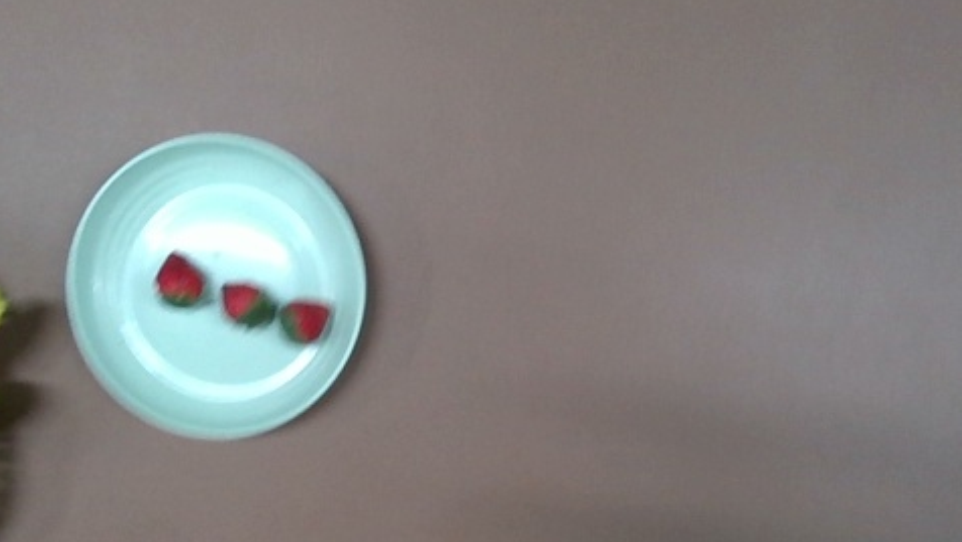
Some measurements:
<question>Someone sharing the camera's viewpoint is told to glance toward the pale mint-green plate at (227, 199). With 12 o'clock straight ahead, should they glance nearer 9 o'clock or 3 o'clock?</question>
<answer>9 o'clock</answer>
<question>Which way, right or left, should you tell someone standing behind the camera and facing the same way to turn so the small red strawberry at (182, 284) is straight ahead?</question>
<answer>left</answer>
